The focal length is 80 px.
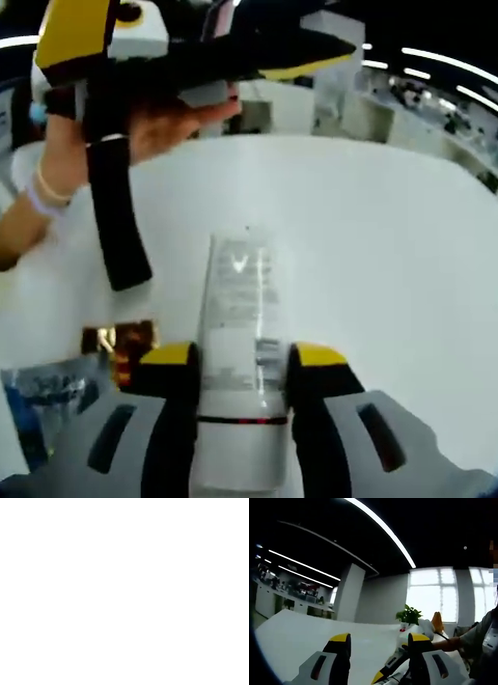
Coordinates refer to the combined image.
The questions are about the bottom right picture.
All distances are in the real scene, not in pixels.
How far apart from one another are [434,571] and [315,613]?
4889 mm

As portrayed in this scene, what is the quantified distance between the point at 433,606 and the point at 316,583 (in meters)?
5.84

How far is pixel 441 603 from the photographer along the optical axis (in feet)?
6.10

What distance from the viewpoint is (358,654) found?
0.28 m

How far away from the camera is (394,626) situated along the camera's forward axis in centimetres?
142.5

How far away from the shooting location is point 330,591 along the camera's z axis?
4681mm

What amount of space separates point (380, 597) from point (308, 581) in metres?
4.40

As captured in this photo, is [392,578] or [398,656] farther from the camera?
[392,578]

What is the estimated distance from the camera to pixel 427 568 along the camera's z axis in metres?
2.42

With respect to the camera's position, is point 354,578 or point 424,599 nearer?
point 424,599

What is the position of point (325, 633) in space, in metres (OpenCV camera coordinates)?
(-0.314, 0.223, 0.385)

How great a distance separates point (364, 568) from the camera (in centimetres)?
337.0

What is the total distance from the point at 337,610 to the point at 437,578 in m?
3.47

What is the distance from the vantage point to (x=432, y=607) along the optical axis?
2030 mm

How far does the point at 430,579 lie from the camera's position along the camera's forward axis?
7.423 feet

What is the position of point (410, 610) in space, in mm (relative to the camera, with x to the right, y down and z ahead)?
(447, 181, 1038)

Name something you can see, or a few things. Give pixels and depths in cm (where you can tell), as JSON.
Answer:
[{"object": "ceiling", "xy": [326, 521]}, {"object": "white column", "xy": [348, 593], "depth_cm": 281.4}, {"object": "green potted plant", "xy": [408, 614], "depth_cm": 100.0}, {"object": "white bench", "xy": [296, 634]}, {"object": "grey wall", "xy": [383, 599], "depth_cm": 324.9}]

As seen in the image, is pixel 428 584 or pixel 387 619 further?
pixel 387 619
